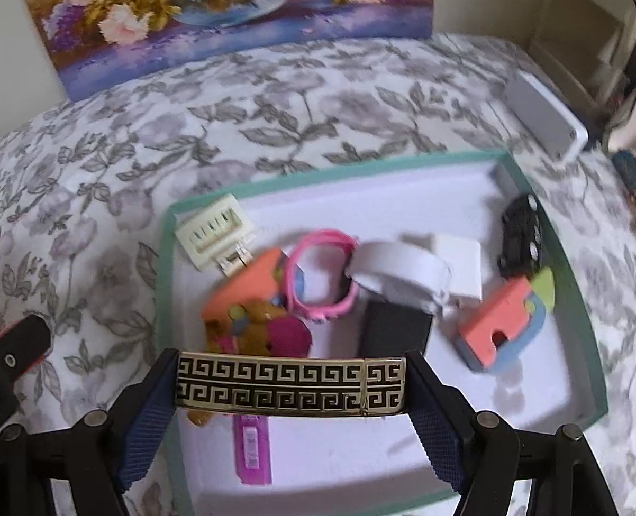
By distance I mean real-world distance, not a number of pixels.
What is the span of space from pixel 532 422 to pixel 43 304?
42.4 centimetres

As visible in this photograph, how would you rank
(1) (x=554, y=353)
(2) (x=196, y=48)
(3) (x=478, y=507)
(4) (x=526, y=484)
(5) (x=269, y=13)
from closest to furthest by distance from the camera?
(3) (x=478, y=507), (4) (x=526, y=484), (1) (x=554, y=353), (5) (x=269, y=13), (2) (x=196, y=48)

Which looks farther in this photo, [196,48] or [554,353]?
[196,48]

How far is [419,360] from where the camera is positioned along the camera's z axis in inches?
4.11

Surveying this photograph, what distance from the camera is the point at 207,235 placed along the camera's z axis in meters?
0.216

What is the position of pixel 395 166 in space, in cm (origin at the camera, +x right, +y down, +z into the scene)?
(6.1, -7.1, 24.2)

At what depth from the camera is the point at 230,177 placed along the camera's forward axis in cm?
27.1

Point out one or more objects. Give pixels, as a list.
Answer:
- Greek-key bangle (290, 392)
- green-rimmed tray (570, 314)

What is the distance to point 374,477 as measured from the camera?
6.50 inches

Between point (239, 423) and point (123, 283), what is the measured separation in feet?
0.497

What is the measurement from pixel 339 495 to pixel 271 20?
1.681ft

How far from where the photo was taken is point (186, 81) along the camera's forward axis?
14.18 inches

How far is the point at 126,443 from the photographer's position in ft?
0.194

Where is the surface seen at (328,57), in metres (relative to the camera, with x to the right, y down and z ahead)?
(0.019, -0.258, 0.362)

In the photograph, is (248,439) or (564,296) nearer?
(248,439)

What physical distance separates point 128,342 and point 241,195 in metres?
0.143

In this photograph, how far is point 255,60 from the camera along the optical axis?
1.210ft

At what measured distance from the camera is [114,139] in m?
0.319
